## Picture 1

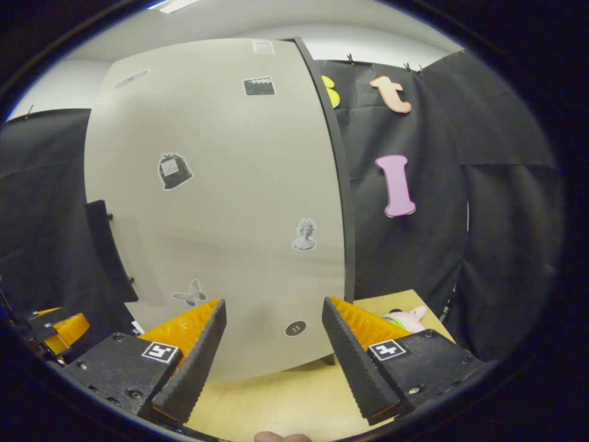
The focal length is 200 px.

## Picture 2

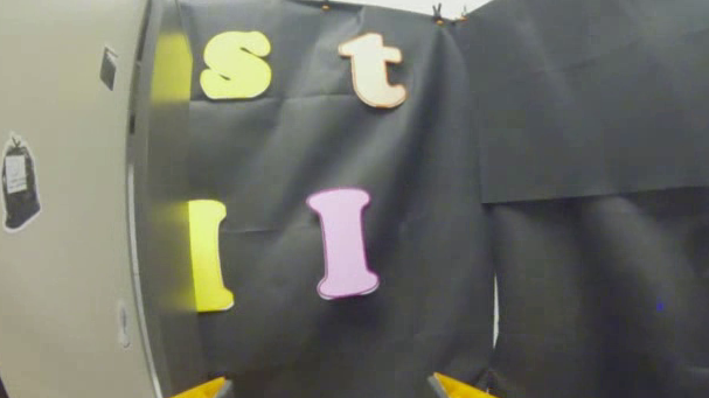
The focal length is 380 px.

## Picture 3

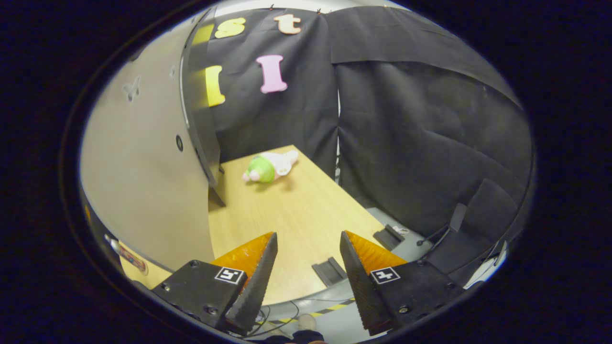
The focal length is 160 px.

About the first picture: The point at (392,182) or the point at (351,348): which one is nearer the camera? The point at (351,348).
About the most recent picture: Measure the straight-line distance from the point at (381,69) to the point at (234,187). 100.6 cm.
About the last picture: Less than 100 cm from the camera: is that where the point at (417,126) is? Yes.
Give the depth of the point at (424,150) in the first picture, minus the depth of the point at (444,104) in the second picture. -33.5 cm.
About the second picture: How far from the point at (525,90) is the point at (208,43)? 87.7 cm.
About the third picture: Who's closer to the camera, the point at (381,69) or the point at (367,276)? The point at (367,276).
